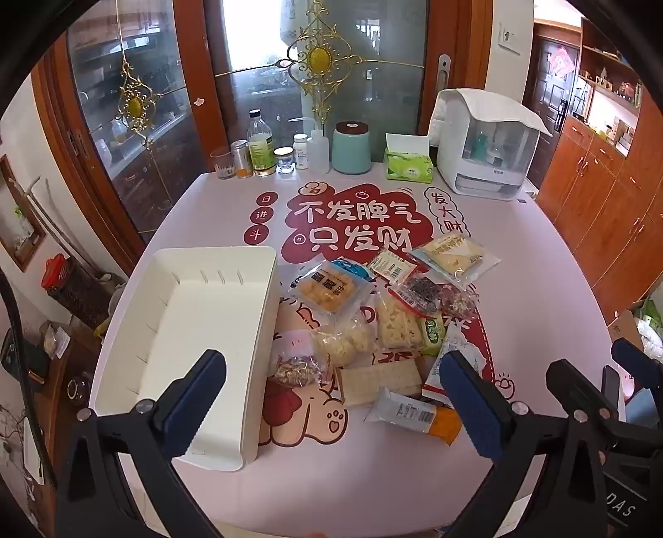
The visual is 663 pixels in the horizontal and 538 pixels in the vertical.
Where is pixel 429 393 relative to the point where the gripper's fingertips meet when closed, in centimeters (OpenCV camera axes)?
(12.6, 10.9, 15.3)

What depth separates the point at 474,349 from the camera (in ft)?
1.101

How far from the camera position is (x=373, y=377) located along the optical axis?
0.325 m

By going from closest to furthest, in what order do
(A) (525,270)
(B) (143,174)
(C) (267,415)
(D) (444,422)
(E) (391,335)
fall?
1. (D) (444,422)
2. (C) (267,415)
3. (E) (391,335)
4. (A) (525,270)
5. (B) (143,174)

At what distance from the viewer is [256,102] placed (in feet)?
1.932

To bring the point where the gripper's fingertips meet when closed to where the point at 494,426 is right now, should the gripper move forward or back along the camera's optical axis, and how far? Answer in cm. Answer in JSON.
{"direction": "back", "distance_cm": 7.2}

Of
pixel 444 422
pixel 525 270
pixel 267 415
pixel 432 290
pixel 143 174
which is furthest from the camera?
pixel 143 174

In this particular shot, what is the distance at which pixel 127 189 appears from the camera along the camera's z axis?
31.24 inches

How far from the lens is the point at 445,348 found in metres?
0.319

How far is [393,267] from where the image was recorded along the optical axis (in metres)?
0.438

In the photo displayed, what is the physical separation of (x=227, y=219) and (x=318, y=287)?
1.074 ft

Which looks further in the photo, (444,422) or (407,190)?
(407,190)

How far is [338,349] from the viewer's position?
0.330 metres

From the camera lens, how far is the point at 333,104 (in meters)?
0.604

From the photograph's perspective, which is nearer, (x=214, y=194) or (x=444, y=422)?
(x=444, y=422)

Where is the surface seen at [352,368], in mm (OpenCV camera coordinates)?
(32, 125, 345)

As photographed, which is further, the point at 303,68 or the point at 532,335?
the point at 303,68

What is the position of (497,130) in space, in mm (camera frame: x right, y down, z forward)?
(419, -374, 451)

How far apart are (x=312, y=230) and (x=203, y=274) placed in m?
0.237

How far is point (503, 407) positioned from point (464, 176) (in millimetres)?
655

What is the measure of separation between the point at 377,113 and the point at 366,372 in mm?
691

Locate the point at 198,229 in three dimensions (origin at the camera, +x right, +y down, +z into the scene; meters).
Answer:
(-0.318, -0.125, 0.548)

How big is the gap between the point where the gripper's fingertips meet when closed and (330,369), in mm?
204

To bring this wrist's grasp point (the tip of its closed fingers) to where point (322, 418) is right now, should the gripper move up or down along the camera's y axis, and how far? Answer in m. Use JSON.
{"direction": "down", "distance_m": 0.147}

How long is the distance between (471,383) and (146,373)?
45.2 centimetres

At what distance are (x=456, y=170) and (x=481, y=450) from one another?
654mm

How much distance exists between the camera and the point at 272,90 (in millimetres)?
564
